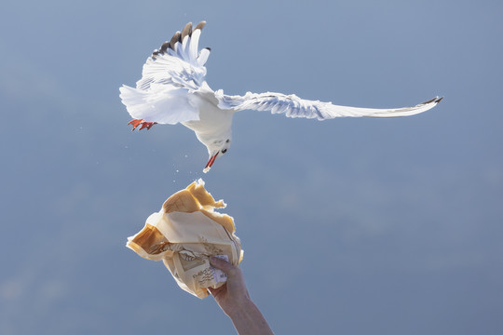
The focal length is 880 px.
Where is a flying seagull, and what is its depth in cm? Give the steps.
Pixel: (211, 108)
Endpoints: (122, 86), (435, 105)
Size in pixels = √((435 - 122)² + (105 - 86)²) = 314 px
Physical size ≈ 67.0 cm
Distance from the camera = focal length × physical size / size in pixels = 880 × 67.0 / 314 = 187.8 cm
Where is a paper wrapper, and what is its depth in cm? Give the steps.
Pixel: (190, 239)
Endpoints: (166, 200), (220, 286)
Size in pixels = √((220 - 166)² + (286 - 200)²) = 102 px
Physical size ≈ 17.2 cm
Distance from the camera = focal length × physical size / size in pixels = 880 × 17.2 / 102 = 148.4 cm
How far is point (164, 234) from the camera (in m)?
1.477
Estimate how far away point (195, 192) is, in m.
1.553
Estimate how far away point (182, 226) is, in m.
1.484
